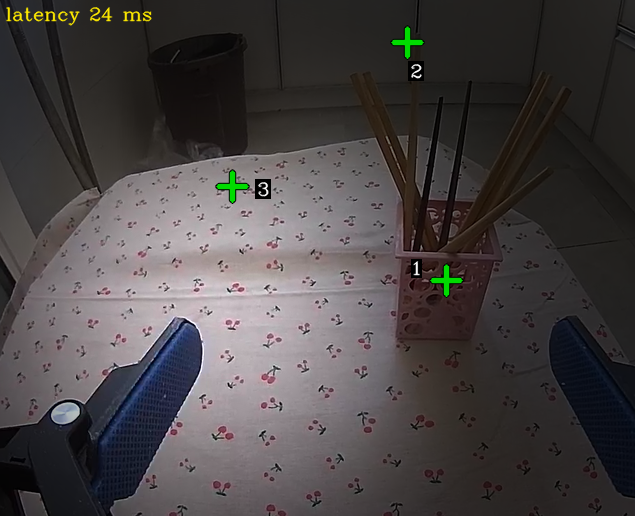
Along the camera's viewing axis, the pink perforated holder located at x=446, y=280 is 31.1 cm out.
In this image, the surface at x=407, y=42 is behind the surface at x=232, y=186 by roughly 58.1 cm.
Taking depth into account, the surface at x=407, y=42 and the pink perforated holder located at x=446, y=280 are 104.9 cm apart.
